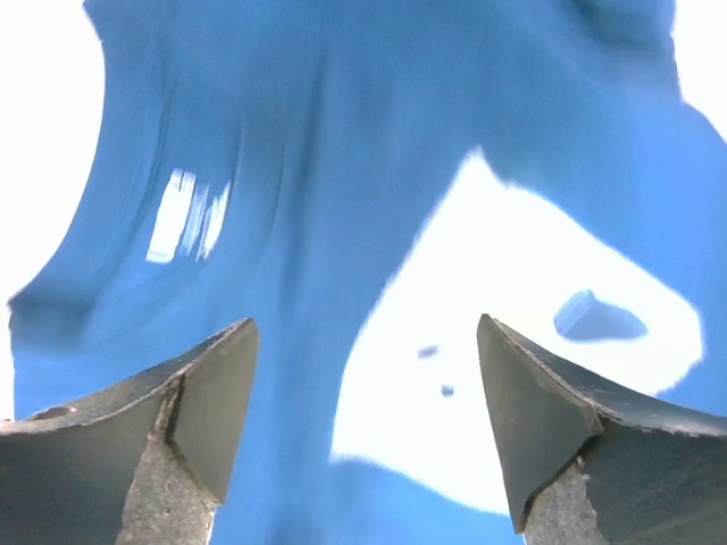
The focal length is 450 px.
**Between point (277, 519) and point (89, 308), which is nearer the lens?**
point (89, 308)

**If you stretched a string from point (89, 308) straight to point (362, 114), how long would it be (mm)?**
about 174 mm

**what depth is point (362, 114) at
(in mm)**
about 224 mm

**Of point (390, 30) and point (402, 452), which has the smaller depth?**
point (390, 30)

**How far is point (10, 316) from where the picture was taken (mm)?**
about 225 mm

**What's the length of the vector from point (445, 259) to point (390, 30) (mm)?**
about 123 mm

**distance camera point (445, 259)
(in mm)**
about 257 mm

